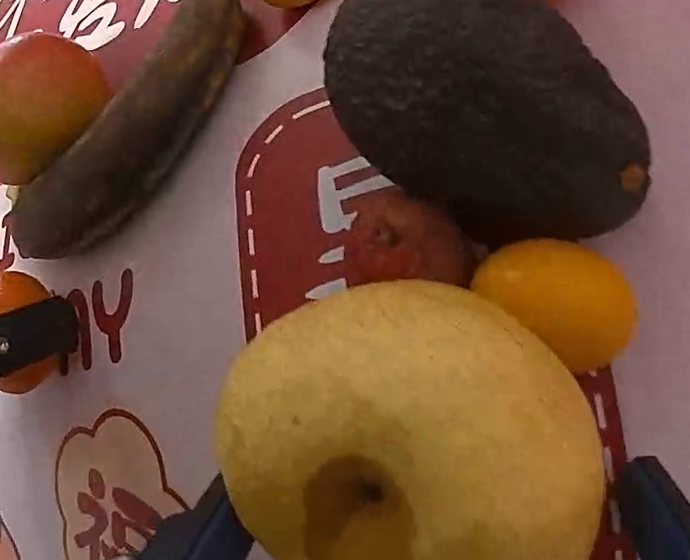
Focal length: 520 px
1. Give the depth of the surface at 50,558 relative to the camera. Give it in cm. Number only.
17.1
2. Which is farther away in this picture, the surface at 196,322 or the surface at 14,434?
surface at 14,434
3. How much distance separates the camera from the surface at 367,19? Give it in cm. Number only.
10.1
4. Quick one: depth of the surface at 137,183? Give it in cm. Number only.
16.7
